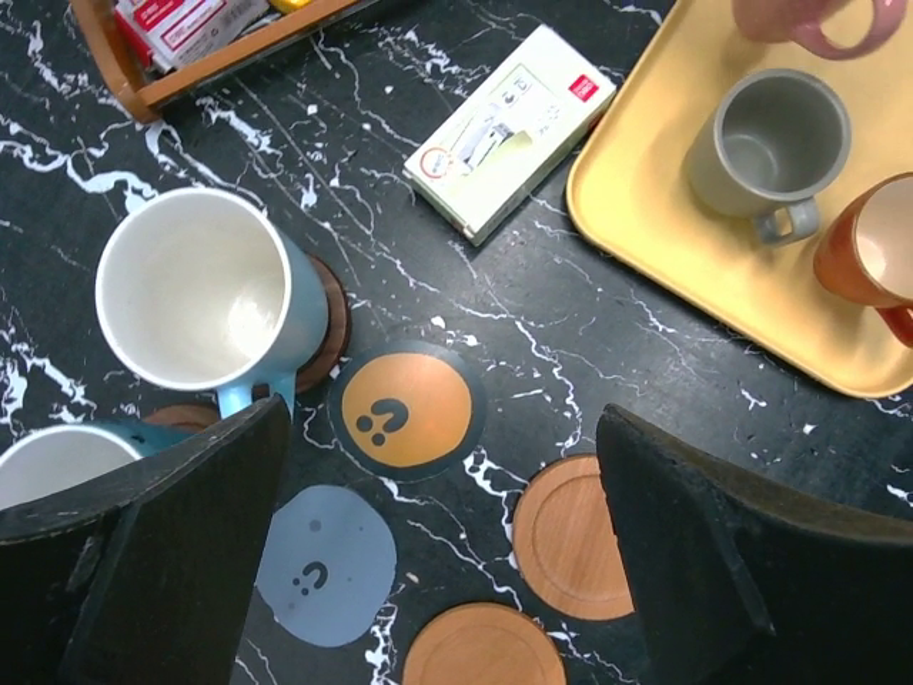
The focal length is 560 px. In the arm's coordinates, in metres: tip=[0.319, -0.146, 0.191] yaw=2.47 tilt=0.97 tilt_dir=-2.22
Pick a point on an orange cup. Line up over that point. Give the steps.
Orange cup: pixel (873, 243)
Where the gripper would land: (453, 410)
Error right in the image: about 0.201 m
Error up in the image: about 0.081 m
Image right, in the arm's axes = (cos(yaw), sin(yaw)) = (cos(2.47), sin(2.47)) = (-0.783, 0.622)
Image up, in the arm's axes = (-sin(yaw), cos(yaw)) = (-0.622, -0.783)
Move = error right * image right + error up * image up = 0.201 * (-0.783, 0.622) + 0.081 * (-0.622, -0.783) = (-0.208, 0.062) m
New position = tip + move = (0.319, -0.146) + (-0.208, 0.062) = (0.111, -0.084) m
Distance to move = sqrt((-0.208)^2 + 0.062^2) = 0.217 m
Already lined up (within 0.02 m)? 0.217 >= 0.02, so no
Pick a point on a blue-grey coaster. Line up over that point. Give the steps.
Blue-grey coaster: pixel (330, 564)
Where the gripper would land: (453, 410)
Error right in the image: about -0.070 m
Error up in the image: about -0.087 m
Image right, in the arm's axes = (cos(yaw), sin(yaw)) = (cos(2.47), sin(2.47)) = (-0.783, 0.622)
Image up, in the arm's axes = (-sin(yaw), cos(yaw)) = (-0.622, -0.783)
Move = error right * image right + error up * image up = -0.070 * (-0.783, 0.622) + (-0.087) * (-0.622, -0.783) = (0.109, 0.025) m
New position = tip + move = (0.319, -0.146) + (0.109, 0.025) = (0.428, -0.121) m
Distance to move = sqrt(0.109^2 + 0.025^2) = 0.112 m
Already lined up (within 0.02 m)? 0.112 >= 0.02, so no
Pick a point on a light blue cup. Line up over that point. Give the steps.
Light blue cup: pixel (201, 293)
Where the gripper would land: (453, 410)
Error right in the image: about -0.129 m
Error up in the image: about 0.060 m
Image right, in the arm's axes = (cos(yaw), sin(yaw)) = (cos(2.47), sin(2.47)) = (-0.783, 0.622)
Image up, in the arm's axes = (-sin(yaw), cos(yaw)) = (-0.622, -0.783)
Move = error right * image right + error up * image up = -0.129 * (-0.783, 0.622) + 0.060 * (-0.622, -0.783) = (0.064, -0.127) m
New position = tip + move = (0.319, -0.146) + (0.064, -0.127) = (0.383, -0.273) m
Distance to move = sqrt(0.064^2 + (-0.127)^2) = 0.142 m
Already lined up (within 0.02 m)? 0.142 >= 0.02, so no
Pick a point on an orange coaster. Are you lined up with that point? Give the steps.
Orange coaster: pixel (407, 414)
Where the gripper would land: (453, 410)
Error right in the image: about -0.027 m
Error up in the image: about -0.002 m
Image right, in the arm's axes = (cos(yaw), sin(yaw)) = (cos(2.47), sin(2.47)) = (-0.783, 0.622)
Image up, in the arm's axes = (-sin(yaw), cos(yaw)) = (-0.622, -0.783)
Move = error right * image right + error up * image up = -0.027 * (-0.783, 0.622) + (-0.002) * (-0.622, -0.783) = (0.022, -0.015) m
New position = tip + move = (0.319, -0.146) + (0.022, -0.015) = (0.341, -0.161) m
Distance to move = sqrt(0.022^2 + (-0.015)^2) = 0.027 m
Lined up (within 0.02 m)? 0.027 >= 0.02, so no
